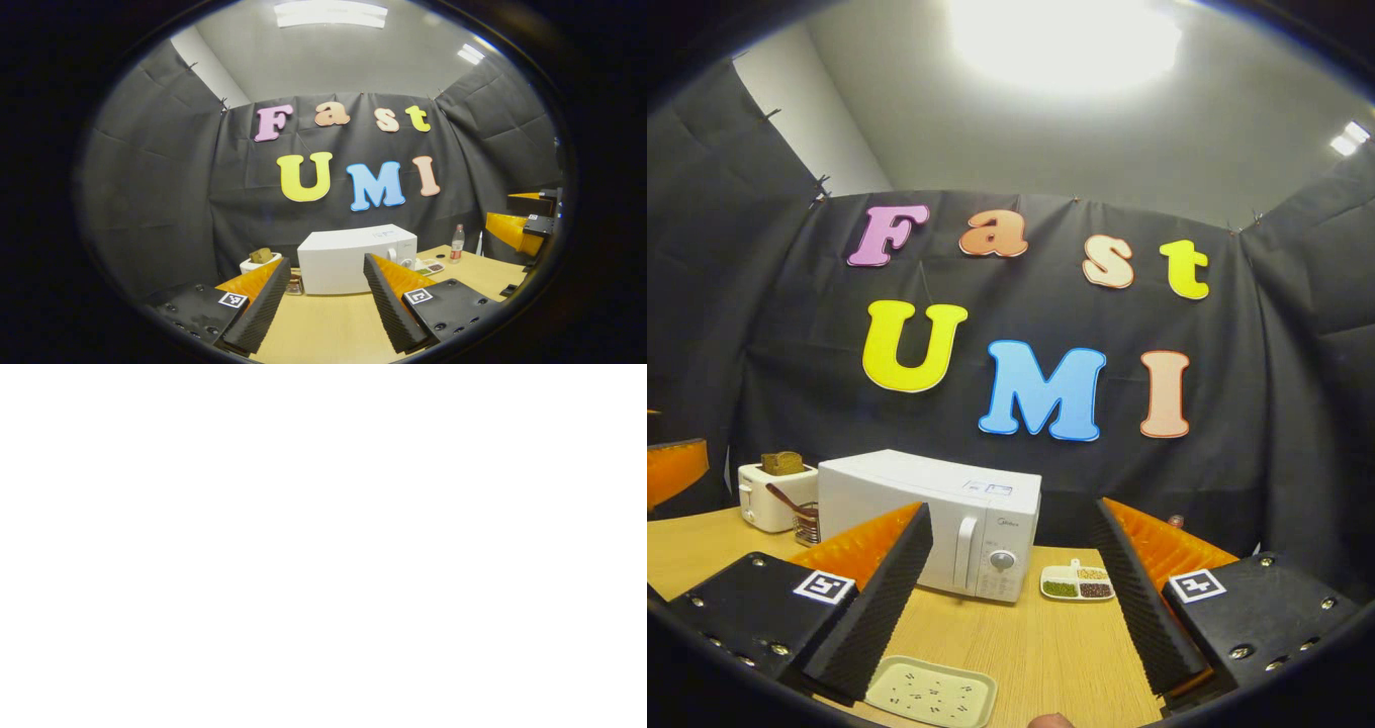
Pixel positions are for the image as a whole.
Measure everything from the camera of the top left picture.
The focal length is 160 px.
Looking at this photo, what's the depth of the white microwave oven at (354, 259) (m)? 0.509 m
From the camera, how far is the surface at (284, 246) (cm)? 88.6 cm
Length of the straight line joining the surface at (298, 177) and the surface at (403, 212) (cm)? 70.5 cm
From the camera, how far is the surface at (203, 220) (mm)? 781 mm
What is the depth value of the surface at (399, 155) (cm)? 103.8 cm
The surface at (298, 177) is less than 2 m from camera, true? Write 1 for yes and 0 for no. 1
